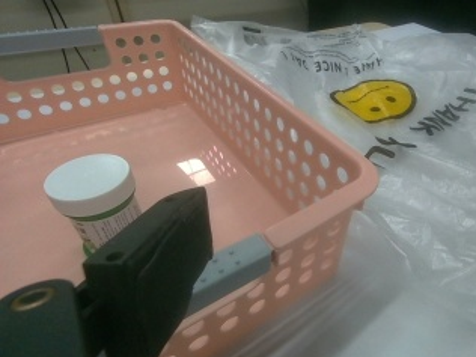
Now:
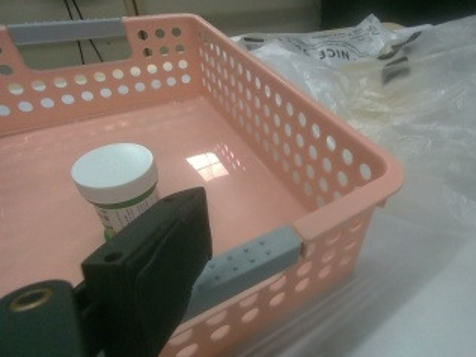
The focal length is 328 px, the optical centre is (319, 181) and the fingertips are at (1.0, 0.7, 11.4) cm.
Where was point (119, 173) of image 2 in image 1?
[94, 185]
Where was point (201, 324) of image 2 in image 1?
[178, 335]
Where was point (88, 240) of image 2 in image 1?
[67, 253]
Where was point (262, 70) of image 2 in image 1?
[240, 75]
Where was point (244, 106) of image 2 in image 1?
[225, 112]
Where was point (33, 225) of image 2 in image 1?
[11, 239]
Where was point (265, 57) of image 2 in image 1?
[244, 62]
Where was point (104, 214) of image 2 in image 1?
[80, 227]
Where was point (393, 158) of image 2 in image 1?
[367, 161]
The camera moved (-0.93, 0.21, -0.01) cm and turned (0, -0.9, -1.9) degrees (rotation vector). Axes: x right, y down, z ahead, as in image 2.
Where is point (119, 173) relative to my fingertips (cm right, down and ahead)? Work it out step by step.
Same point in image 1: (94, 185)
Lens distortion: small
Without the rotation = (94, 185) rotated by (0, 0.9, 1.9) degrees = (101, 178)
Disparity in x = 101 - 119 = -18 px
Pixels from centre = 101 - 319 = -218 px
Depth = (focal length · move right - pixels from centre · move ahead) / disparity = (328 · (-0.93) - (-218) · (-0.01)) / (-18) = (-305.04 - 2.18) / (-18) = -307.22 / (-18) = 17.1 cm
Right of the camera = (x - centre x) · depth / focal length = (119 - 319) · 17.1 / 328 = -10.4 cm
Down from the camera = (y - centre y) · depth / focal length = (173 - 181) · 17.1 / 328 = -0.4 cm
Offset = (right, down, depth) - fingertips = (-10.4, -0.4, 17.1) - (1.0, 0.7, 11.4) = (-11.4, -1.1, 5.7) cm
Between the fingers? no
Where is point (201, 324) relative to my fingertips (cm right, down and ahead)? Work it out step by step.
Same point in image 1: (178, 335)
Lens distortion: small
Without the rotation = (178, 335) rotated by (0, 0.9, 1.9) degrees = (179, 329)
Disparity in x = 179 - 201 = -22 px
Pixels from centre = 179 - 319 = -140 px
Depth = (focal length · move right - pixels from centre · move ahead) / disparity = (328 · (-0.93) - (-140) · (-0.01)) / (-22) = (-305.04 - 1.4) / (-22) = -306.44 / (-22) = 13.9 cm
Right of the camera = (x - centre x) · depth / focal length = (201 - 319) · 13.9 / 328 = -5.0 cm
Down from the camera = (y - centre y) · depth / focal length = (324 - 181) · 13.9 / 328 = 6.1 cm
Offset = (right, down, depth) - fingertips = (-5.0, 6.1, 13.9) - (1.0, 0.7, 11.4) = (-6.0, 5.4, 2.5) cm
Between the fingers? no
